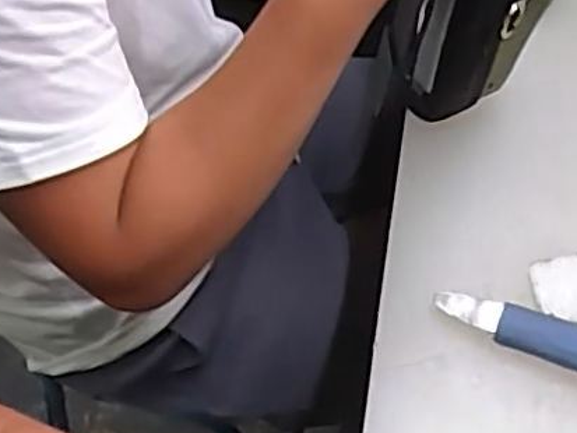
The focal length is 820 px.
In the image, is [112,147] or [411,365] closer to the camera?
[112,147]

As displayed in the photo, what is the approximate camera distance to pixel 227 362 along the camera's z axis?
723 millimetres

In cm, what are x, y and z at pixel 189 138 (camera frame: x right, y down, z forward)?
(-5.6, -4.4, 46.3)

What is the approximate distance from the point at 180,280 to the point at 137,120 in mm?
107

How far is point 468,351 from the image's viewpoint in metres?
0.53

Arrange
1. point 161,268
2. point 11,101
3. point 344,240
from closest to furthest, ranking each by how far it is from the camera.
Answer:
point 11,101
point 161,268
point 344,240

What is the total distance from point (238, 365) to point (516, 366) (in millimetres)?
283

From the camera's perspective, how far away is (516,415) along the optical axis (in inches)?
19.91

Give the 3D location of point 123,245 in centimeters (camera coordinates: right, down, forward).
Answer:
(-9.6, 1.7, 48.4)

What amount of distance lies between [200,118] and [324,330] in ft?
1.30

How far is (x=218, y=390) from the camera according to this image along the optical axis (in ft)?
2.41

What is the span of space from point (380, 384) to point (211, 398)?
0.860 feet

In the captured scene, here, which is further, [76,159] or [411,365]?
[411,365]

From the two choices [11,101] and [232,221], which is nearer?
[11,101]

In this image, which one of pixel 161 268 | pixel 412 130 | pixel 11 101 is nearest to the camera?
pixel 11 101

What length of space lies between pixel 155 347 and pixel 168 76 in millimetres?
249

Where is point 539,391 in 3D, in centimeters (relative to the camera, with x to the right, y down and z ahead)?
(15.8, 11.0, 51.3)

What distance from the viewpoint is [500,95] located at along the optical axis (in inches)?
26.61

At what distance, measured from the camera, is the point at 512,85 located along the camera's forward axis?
2.206 feet

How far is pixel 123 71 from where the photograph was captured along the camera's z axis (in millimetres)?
482

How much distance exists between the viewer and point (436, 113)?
664mm

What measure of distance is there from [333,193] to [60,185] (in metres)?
0.51

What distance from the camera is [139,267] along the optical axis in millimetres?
495
